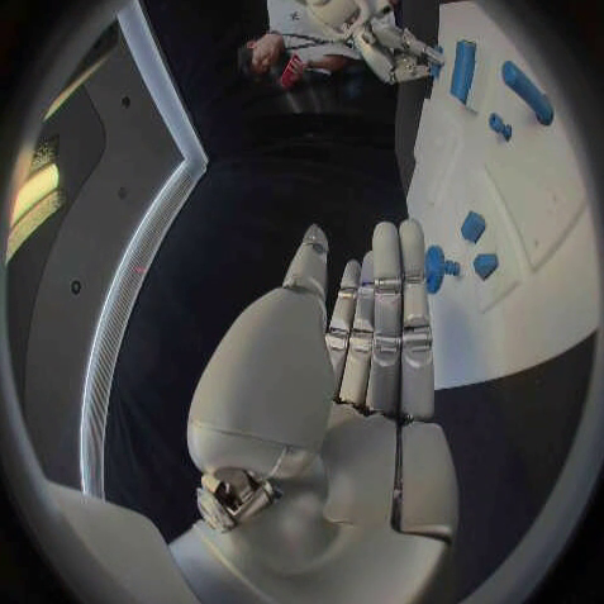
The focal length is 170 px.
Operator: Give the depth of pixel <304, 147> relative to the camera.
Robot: About 1262 millimeters from the camera.
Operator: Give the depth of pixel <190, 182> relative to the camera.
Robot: About 1290 millimeters from the camera.
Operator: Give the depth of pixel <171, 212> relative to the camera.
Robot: About 1149 millimeters from the camera.
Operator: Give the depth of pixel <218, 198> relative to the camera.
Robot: About 1175 millimeters from the camera.
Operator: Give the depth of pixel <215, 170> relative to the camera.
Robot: About 1374 millimeters from the camera.
